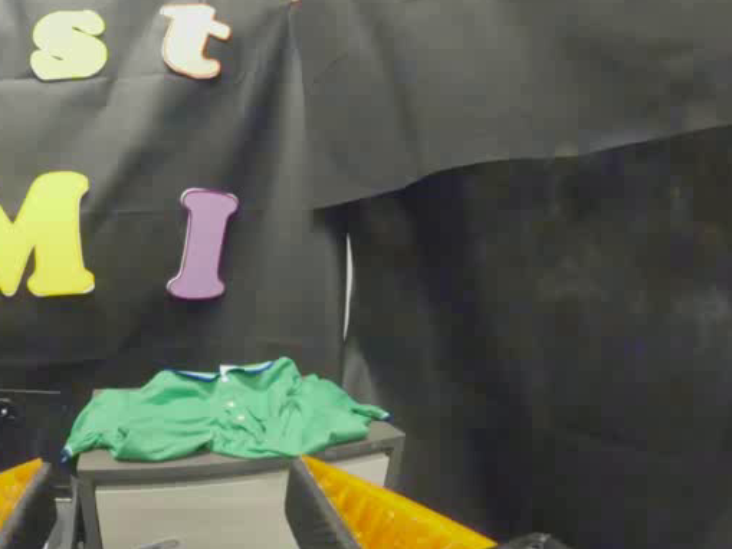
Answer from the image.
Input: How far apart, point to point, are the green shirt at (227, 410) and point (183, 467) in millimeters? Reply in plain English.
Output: They're about 136 millimeters apart.
